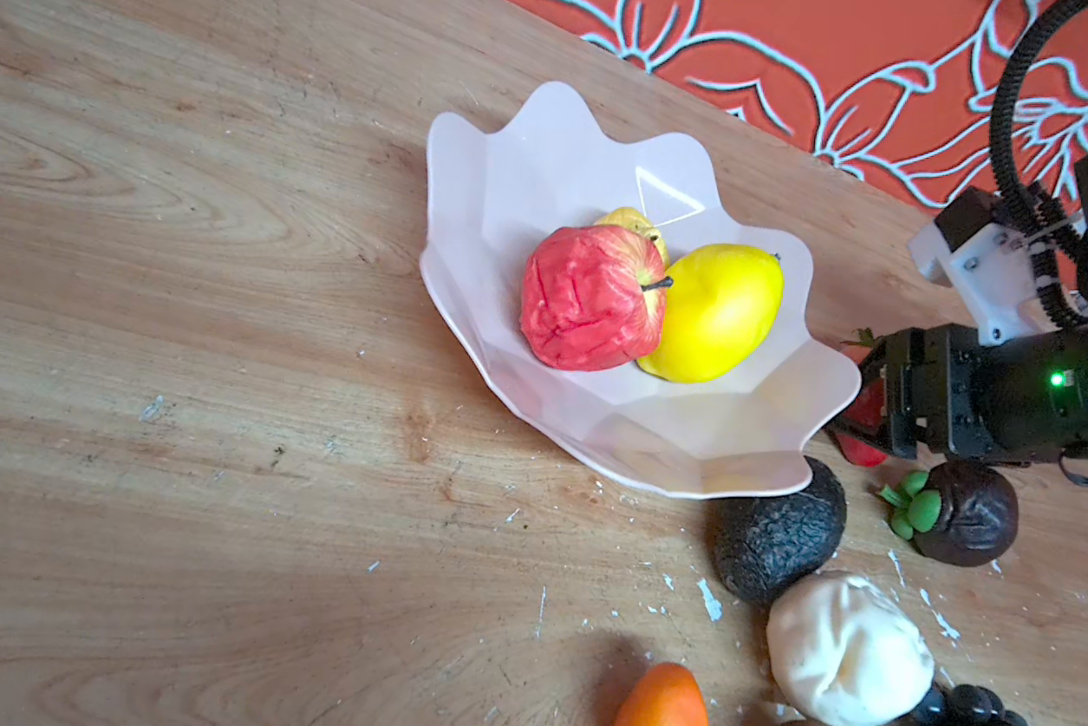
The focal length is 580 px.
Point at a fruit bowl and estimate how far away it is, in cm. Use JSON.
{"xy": [663, 442], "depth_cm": 30.8}
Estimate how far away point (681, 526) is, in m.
0.312
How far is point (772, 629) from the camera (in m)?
0.274
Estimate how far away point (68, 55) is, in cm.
29.5
